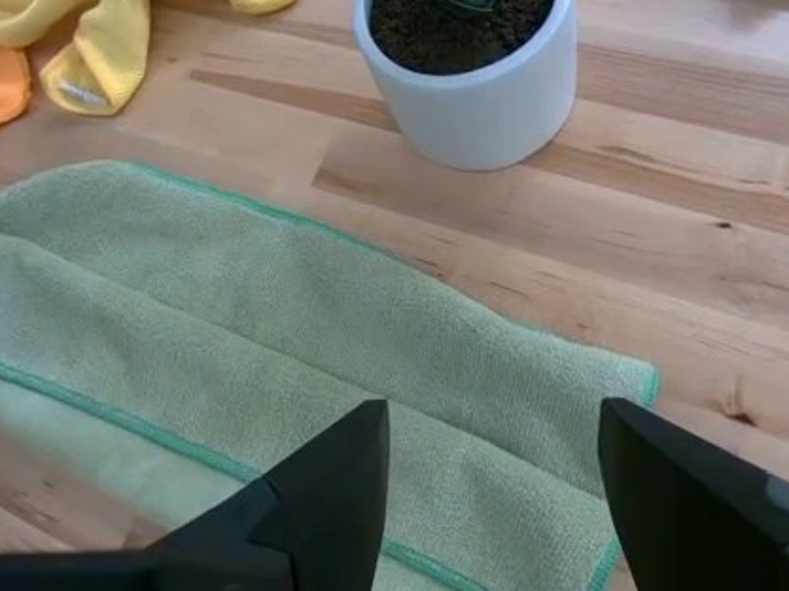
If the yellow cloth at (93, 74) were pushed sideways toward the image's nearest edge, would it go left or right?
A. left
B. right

A.

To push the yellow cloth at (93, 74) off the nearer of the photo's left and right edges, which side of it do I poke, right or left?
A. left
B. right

B.

